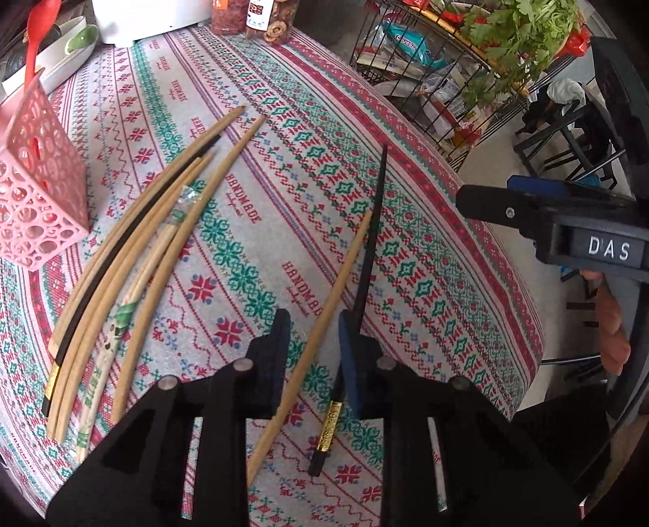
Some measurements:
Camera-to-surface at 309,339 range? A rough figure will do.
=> 13 cm
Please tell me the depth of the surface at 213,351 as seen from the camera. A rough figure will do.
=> 12 cm
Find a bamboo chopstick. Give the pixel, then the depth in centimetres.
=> 344,275, 15 cm
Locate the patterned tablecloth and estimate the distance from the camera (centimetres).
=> 252,194, 15 cm
